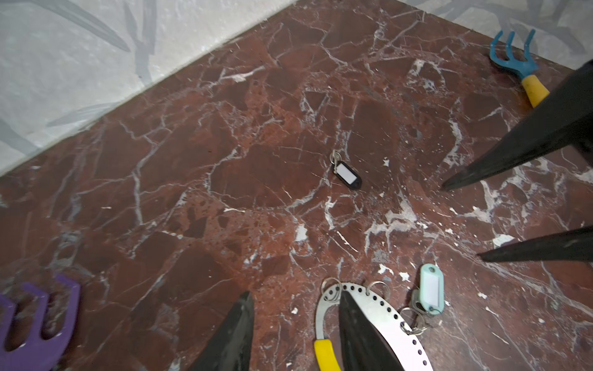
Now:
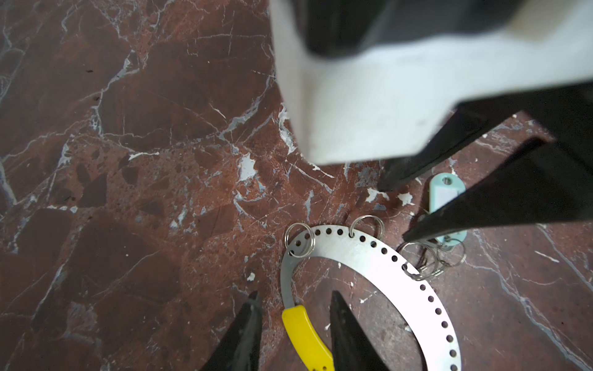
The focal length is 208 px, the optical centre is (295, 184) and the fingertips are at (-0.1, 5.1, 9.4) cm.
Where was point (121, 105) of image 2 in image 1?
[226, 176]
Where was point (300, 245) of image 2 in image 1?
[332, 294]
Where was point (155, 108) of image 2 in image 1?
[247, 182]
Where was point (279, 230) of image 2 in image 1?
[318, 281]
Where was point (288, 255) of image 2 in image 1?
[322, 299]
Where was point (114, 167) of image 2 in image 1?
[213, 214]
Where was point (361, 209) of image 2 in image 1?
[374, 277]
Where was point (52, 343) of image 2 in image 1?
[141, 332]
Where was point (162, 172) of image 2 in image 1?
[245, 224]
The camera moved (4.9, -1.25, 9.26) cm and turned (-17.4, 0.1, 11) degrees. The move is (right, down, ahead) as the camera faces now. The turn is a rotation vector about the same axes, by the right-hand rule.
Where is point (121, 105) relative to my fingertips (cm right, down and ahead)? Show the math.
Match in image 1: (226, 176)
Lens distortion: small
Without the rotation = (226, 176) rotated by (17.4, -0.1, -11) degrees = (216, 125)
Parallax in x = 216 - 121 = 95 px
Pixels from centre = 216 - 295 = -79 px
Depth = (focal length * move right - pixels from centre * move ahead) / parallax = (208 * 4.9 - (-79) * 9.26) / 95 = (1019.2 - (-731.54)) / 95 = 1750.74 / 95 = 18.4 cm
Right of the camera ~ -15.4 cm
Down from the camera ~ -6.6 cm
Offset = (right, down, depth) - fingertips = (-15.4, -6.6, 18.4) - (-0.1, 5.1, 9.4) = (-15.3, -11.7, 9.0) cm
Between the fingers? no
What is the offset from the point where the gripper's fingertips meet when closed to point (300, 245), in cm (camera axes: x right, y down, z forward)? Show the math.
Match in image 1: (332, 294)
Lens distortion: small
Without the rotation = (332, 294) rotated by (17.4, -0.1, -11) degrees = (341, 215)
Parallax in x = 341 - 300 = 41 px
Pixels from centre = 341 - 295 = 46 px
Depth = (focal length * move right - pixels from centre * move ahead) / parallax = (208 * 4.9 - 46 * 9.26) / 41 = (1019.2 - 425.96) / 41 = 593.24 / 41 = 14.5 cm
Right of the camera ~ 0.3 cm
Down from the camera ~ 4.0 cm
Offset = (right, down, depth) - fingertips = (0.3, 4.0, 14.5) - (-0.1, 5.1, 9.4) = (0.4, -1.1, 5.1) cm
Between the fingers? no
